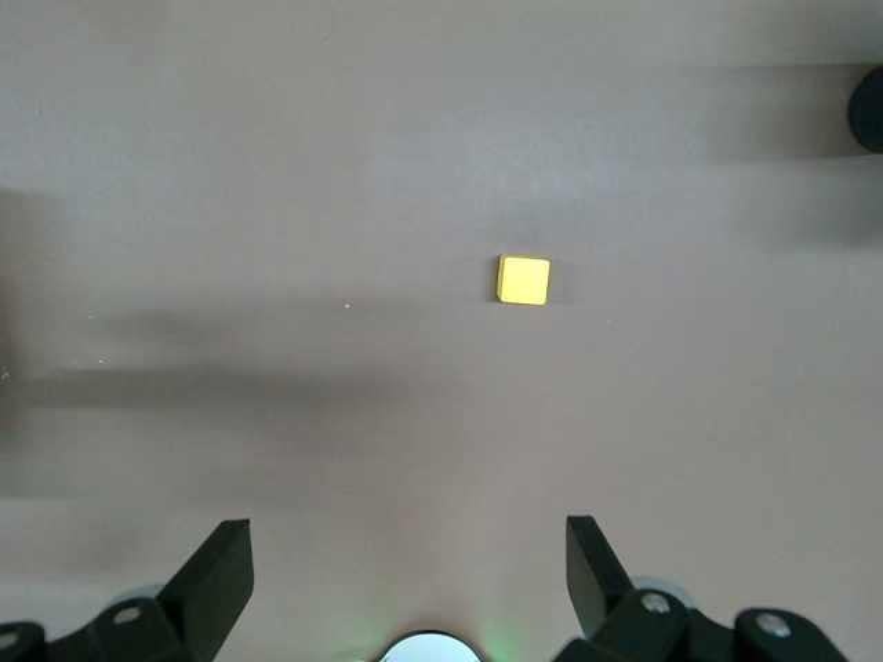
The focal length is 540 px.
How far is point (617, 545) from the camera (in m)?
0.704
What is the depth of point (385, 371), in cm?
65.7
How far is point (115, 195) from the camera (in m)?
0.615
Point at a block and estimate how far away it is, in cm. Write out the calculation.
Position in the image: (524, 277)
Opposite edges: (497, 278), (547, 282)
Apparent span = √((547 - 497)² + (282 - 278)²) = 50 px
True span ≈ 5.6 cm
Distance from the camera = focal length · true span / apparent span = 540 · 5.6 / 50 = 60.5 cm
